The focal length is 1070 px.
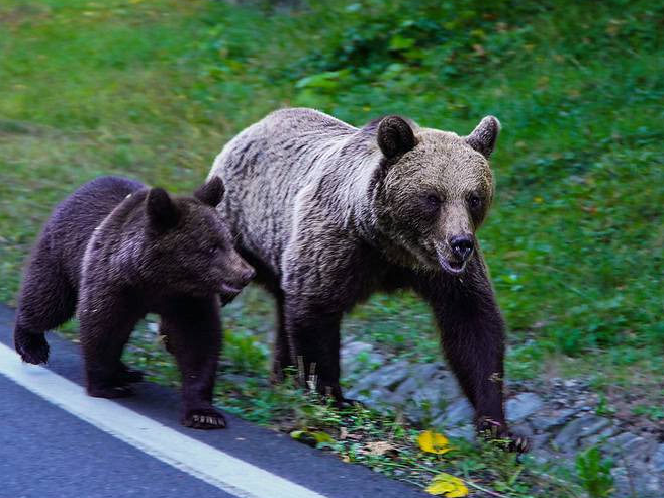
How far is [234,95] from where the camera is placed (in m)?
12.4

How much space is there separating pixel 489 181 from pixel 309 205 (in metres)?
1.10

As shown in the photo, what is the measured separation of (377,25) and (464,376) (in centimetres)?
789

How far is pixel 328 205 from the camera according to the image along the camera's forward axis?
5.83 metres

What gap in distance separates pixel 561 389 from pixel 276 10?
33.7ft

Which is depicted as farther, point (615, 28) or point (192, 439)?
point (615, 28)

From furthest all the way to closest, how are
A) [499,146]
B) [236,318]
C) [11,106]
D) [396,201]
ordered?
[11,106] > [499,146] > [236,318] > [396,201]

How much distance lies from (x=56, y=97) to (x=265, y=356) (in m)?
7.28

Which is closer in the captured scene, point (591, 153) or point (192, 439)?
point (192, 439)

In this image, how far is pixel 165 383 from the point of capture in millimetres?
6002

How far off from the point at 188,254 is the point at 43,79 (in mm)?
9357

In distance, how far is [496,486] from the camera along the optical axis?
473 cm

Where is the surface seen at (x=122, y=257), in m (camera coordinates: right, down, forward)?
(-1.06, 0.04, 5.45)

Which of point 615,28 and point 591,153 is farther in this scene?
point 615,28

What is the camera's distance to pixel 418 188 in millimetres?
5259

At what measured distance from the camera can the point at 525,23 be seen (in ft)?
39.2

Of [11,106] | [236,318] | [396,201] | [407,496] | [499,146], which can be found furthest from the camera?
[11,106]

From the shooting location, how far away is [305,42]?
13.5 metres

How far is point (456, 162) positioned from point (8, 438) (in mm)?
2501

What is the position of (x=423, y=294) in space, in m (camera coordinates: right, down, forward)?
(0.49, 0.24, 5.74)

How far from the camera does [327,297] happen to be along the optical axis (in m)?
5.61

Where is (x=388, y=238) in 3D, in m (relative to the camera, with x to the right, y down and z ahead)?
(0.29, -0.05, 5.45)

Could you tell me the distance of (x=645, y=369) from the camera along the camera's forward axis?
20.7 ft
